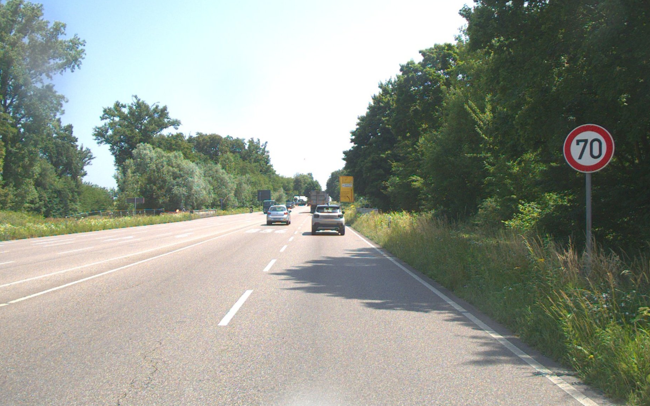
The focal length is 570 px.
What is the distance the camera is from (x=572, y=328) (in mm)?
5373

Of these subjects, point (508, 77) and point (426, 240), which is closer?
point (508, 77)

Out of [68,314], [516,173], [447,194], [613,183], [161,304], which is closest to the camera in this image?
[68,314]

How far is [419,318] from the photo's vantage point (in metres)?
7.93

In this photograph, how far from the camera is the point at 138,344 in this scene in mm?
6493

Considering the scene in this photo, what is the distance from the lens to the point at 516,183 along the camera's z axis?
29919mm

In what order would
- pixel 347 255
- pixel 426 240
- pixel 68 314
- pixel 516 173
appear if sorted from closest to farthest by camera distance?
pixel 68 314, pixel 426 240, pixel 347 255, pixel 516 173

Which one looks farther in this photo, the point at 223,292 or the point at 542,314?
the point at 223,292

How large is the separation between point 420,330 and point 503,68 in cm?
719

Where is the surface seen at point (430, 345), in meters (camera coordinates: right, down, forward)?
(1.20, 1.54, 6.43)

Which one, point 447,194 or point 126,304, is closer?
point 126,304

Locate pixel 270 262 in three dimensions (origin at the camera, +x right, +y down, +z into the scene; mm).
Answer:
(-1531, 1588, 15995)

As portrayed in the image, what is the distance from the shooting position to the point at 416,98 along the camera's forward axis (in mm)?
51251

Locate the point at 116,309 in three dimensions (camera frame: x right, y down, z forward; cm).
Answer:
(-311, 153, 856)

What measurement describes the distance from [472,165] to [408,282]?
90.2 feet

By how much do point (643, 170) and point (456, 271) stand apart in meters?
10.8

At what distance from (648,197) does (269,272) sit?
12.2 metres

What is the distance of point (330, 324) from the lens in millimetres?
7528

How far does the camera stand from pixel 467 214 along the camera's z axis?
141 feet

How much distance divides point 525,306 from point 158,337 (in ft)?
15.2

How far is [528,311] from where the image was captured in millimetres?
7100

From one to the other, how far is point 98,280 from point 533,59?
1027cm

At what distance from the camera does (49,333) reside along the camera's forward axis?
7.02 m
